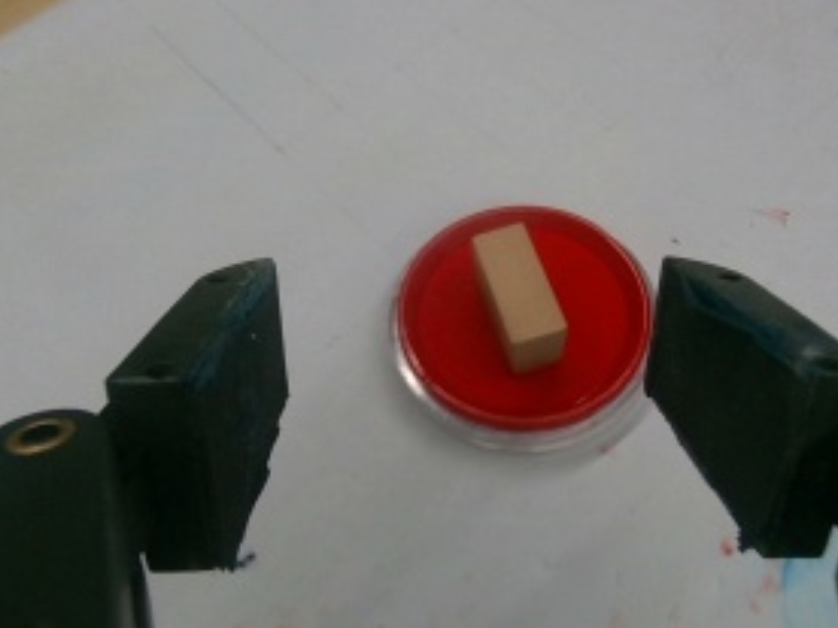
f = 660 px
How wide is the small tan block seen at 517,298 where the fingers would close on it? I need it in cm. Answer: 1.7
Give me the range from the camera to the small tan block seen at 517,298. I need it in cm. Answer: 17.3
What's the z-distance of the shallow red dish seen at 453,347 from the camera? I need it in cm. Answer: 19.6
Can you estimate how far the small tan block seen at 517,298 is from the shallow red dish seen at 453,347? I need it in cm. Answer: 3.0
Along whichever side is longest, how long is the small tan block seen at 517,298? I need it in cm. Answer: 3.9
